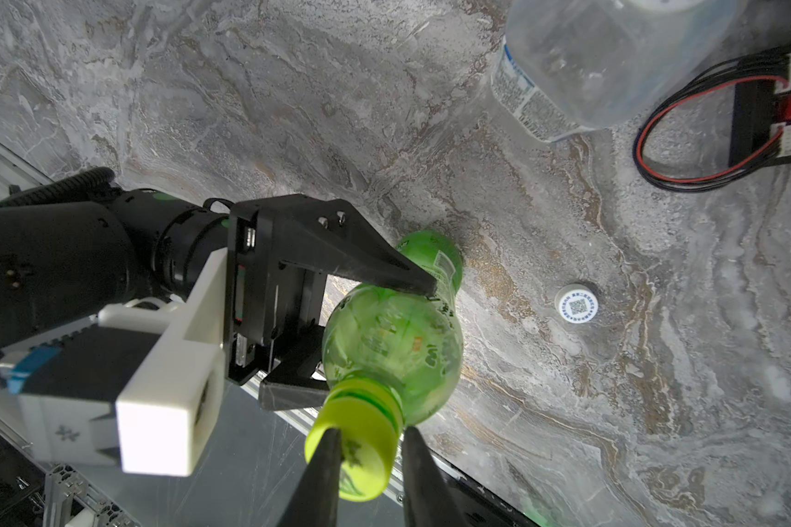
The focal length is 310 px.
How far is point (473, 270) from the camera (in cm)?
29.2
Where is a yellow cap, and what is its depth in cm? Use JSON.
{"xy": [361, 409], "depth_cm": 10.3}
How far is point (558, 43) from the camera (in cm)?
11.5
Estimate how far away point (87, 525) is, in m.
0.603
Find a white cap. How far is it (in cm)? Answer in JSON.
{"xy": [576, 304], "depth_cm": 26.4}
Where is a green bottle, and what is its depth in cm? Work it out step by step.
Pixel: (392, 336)
Edge pixels: (322, 354), (459, 377)
Size in pixels = sqrt((459 - 322)**2 + (377 - 354)**2) = 139 px
True size ~ 6.4 cm
Distance = focal length * true size / size in pixels = 310 * 6.4 / 139 = 14.3 cm
